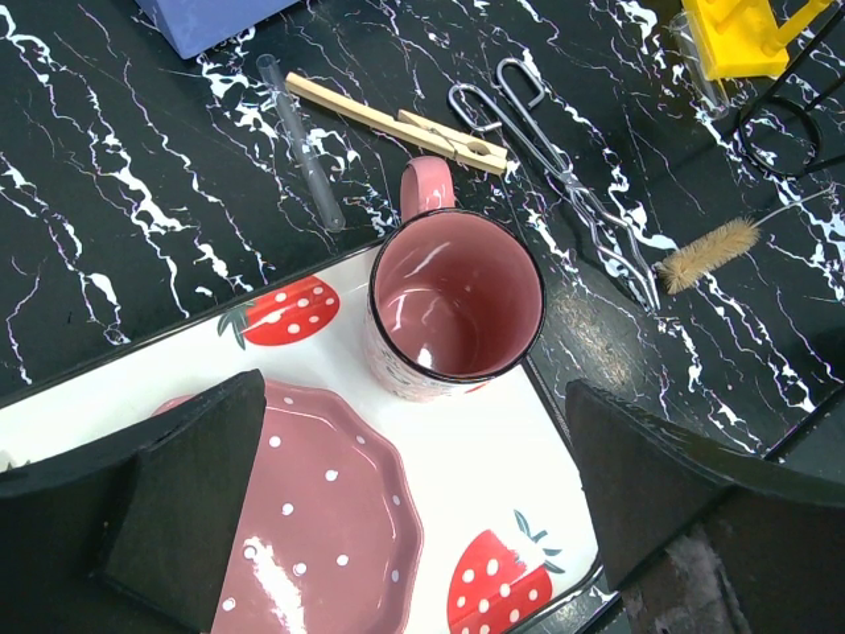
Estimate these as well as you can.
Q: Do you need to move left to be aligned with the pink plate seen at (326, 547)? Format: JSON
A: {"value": true}
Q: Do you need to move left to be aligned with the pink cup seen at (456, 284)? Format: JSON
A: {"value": false}
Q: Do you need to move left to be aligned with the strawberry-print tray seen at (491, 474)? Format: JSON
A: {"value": false}
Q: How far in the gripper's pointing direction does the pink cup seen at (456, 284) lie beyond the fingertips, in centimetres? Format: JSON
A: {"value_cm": 15.2}
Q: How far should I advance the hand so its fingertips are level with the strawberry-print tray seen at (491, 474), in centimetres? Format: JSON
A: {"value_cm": 6.3}
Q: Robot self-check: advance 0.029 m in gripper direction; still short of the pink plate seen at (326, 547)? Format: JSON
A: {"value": false}
